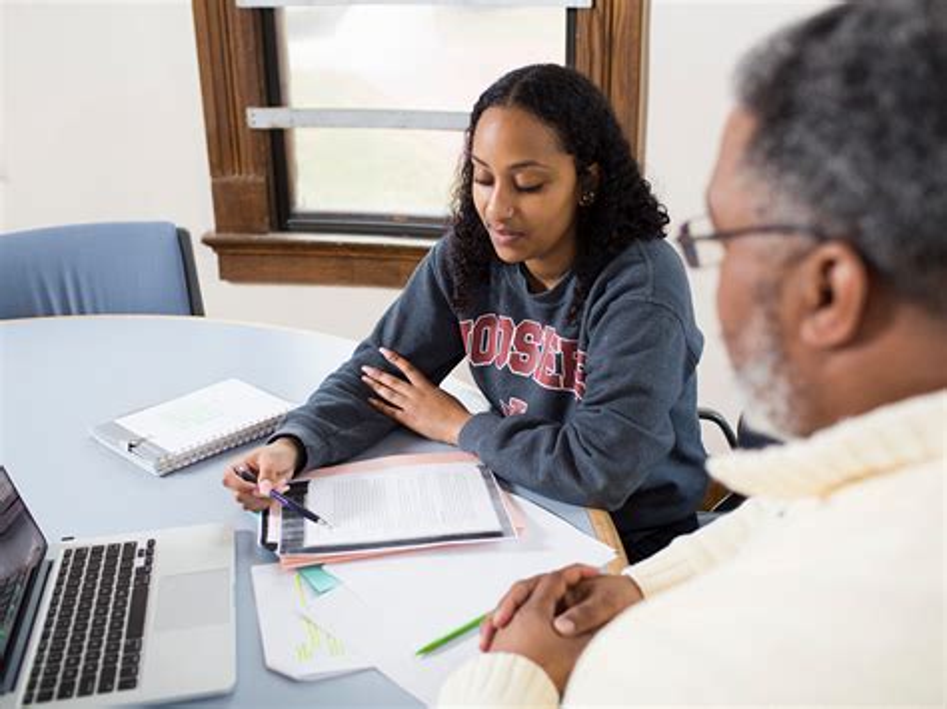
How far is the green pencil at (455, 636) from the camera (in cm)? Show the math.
Opposite edges: (415, 655), (487, 617)
True size parallel to the image plane ≈ 8.3 cm
Size in pixels = √((487 - 415)² + (655 - 617)²) = 81 px
Focal length ≈ 950 px
Depth = focal length × true size / size in pixels = 950 × 8.3 / 81 = 97.3 cm
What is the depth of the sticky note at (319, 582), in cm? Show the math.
Opposite edges: (306, 567), (330, 591)
True size parallel to the image plane ≈ 3.9 cm
Size in pixels = √((330 - 306)² + (591 - 567)²) = 34 px
Depth = focal length × true size / size in pixels = 950 × 3.9 / 34 = 109.0 cm
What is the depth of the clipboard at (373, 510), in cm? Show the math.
Opposite edges: (262, 528), (502, 495)
True size parallel to the image plane ≈ 28.9 cm
Size in pixels = √((502 - 262)² + (528 - 495)²) = 242 px
Depth = focal length × true size / size in pixels = 950 × 28.9 / 242 = 113.5 cm
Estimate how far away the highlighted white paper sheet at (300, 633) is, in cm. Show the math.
Opposite edges: (252, 566), (342, 675)
True size parallel to the image plane ≈ 14.6 cm
Size in pixels = √((342 - 252)² + (675 - 566)²) = 141 px
Depth = focal length × true size / size in pixels = 950 × 14.6 / 141 = 98.4 cm
